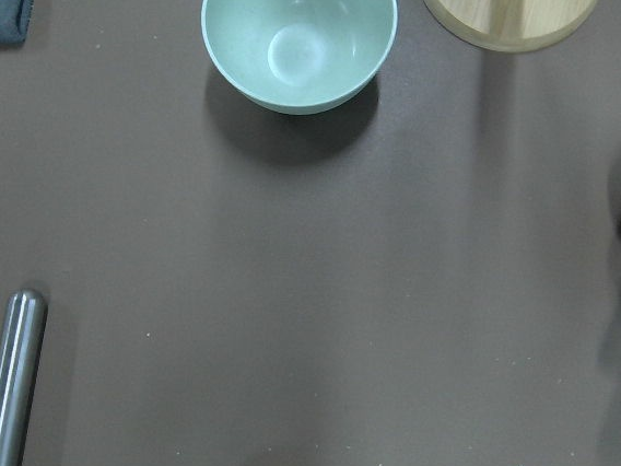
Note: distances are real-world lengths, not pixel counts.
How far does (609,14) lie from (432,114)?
0.167m

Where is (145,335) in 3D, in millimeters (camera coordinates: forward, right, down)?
(371, -121, 75)

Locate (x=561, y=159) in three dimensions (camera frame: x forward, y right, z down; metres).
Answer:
(0.383, 0.191, -0.056)

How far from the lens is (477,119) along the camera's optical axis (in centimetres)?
39.1

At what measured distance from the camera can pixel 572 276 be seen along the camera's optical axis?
0.367 metres

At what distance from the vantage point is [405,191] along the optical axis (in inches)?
15.08

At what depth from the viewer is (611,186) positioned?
378mm

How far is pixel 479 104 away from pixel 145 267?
0.284 metres

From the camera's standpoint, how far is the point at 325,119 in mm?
396

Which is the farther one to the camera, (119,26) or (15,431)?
(119,26)

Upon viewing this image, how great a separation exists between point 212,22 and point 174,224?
14.8 centimetres

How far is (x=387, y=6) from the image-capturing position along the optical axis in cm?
35.3

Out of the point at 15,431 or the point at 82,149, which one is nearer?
the point at 15,431

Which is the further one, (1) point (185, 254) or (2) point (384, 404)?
(1) point (185, 254)

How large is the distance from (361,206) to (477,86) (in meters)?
0.132

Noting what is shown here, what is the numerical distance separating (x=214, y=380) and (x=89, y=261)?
13.0 centimetres

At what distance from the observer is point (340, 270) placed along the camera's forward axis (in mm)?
374

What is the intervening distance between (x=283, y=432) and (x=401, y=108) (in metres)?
0.257

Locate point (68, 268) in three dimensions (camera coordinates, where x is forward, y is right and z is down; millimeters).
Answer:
(381, -182, 27)

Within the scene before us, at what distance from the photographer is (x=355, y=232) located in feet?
1.242

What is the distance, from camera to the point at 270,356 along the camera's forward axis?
1.196ft
